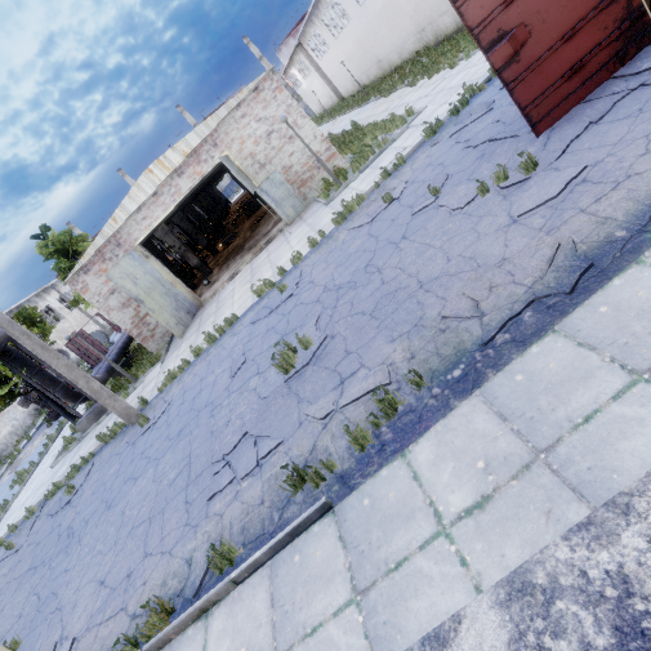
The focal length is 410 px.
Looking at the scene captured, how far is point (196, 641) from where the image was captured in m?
4.82

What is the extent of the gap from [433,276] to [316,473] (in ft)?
11.3

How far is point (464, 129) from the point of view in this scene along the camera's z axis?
10428 millimetres

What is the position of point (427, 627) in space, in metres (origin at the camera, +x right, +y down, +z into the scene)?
(0.73, 2.23, 3.33)

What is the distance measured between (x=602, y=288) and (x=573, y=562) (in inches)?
103

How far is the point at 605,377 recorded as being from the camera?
12.1 feet

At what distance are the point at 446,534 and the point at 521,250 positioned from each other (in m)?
3.60

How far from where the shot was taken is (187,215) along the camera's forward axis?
4482 cm

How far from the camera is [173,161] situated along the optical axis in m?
16.1

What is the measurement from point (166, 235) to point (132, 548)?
18474 mm

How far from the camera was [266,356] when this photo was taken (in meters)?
9.21

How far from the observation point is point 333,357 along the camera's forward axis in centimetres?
708

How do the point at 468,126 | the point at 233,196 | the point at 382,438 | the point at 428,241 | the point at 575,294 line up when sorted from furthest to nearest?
the point at 233,196 → the point at 468,126 → the point at 428,241 → the point at 382,438 → the point at 575,294

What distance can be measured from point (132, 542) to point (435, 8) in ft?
87.9

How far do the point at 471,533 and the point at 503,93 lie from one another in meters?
10.6

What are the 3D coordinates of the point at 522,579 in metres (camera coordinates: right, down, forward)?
(1.34, 1.73, 3.11)

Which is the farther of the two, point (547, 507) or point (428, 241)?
point (428, 241)

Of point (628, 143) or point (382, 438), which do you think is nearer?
point (382, 438)

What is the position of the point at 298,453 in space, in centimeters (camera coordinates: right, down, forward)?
(-41, 176, 591)

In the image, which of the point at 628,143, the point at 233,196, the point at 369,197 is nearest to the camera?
the point at 628,143

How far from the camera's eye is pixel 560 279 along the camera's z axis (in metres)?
4.73

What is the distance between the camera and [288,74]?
56.0 meters

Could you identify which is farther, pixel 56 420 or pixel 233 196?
pixel 233 196
